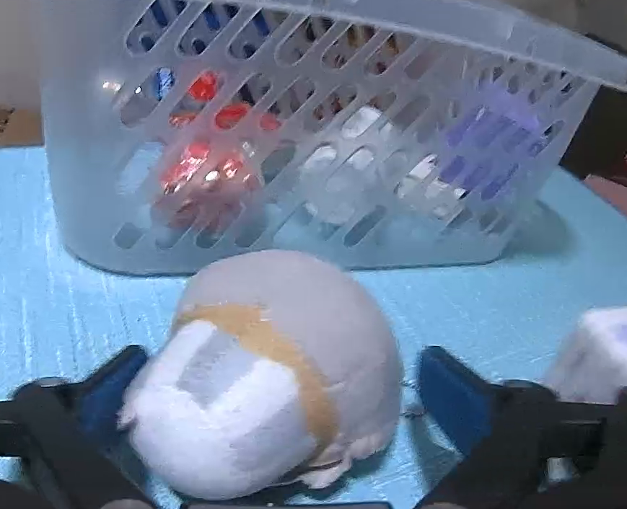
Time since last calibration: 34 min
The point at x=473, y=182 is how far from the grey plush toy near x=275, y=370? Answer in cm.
About 15.4 centimeters
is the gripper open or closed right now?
The gripper is open.
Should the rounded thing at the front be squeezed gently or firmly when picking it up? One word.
Gently
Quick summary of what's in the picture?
A rounded grey and white object with a tan band sits on a light blue surface between two dark gripper fingers, in front of a translucent plastic basket holding assorted colourful items.
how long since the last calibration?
It has been 34 minutes since the last calibration.
